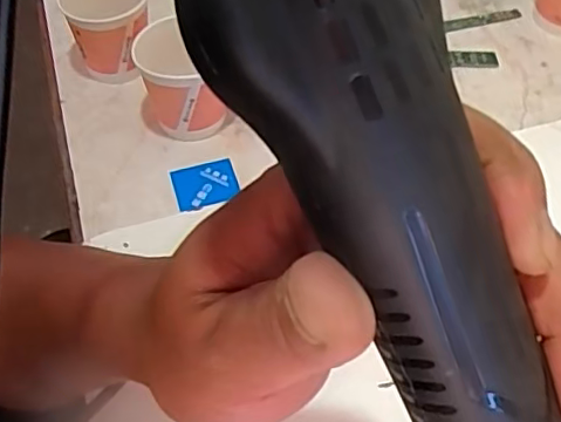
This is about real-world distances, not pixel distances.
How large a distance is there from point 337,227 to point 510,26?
499 millimetres

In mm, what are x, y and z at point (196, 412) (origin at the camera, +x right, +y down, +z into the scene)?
(-24, 56, 185)

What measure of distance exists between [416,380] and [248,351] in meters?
0.040

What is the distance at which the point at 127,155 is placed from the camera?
1.537 ft

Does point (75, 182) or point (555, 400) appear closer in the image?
point (555, 400)

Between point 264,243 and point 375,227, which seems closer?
point 375,227

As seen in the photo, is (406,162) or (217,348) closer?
(406,162)

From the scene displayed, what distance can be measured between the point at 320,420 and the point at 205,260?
0.702 ft

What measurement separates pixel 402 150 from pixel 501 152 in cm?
3.7

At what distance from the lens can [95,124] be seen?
490 mm

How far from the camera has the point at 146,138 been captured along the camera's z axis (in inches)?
18.84

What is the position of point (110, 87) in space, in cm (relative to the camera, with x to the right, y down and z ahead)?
(-13.7, -10.0, 51.2)

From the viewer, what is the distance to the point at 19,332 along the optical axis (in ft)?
0.959

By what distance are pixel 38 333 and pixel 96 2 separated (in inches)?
10.54

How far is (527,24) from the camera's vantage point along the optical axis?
1.850 feet

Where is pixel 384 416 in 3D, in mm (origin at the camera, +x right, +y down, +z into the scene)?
(54, 108, 364)

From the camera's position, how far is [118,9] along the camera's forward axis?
1.474ft

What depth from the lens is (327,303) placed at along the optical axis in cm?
12.4

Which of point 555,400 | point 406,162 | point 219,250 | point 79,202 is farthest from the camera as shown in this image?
point 79,202

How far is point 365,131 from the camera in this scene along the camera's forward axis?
11.5 centimetres

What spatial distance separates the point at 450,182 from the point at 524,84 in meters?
0.442

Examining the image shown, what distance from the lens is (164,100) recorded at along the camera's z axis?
48.8 cm

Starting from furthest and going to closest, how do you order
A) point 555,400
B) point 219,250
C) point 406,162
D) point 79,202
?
point 79,202 → point 219,250 → point 555,400 → point 406,162
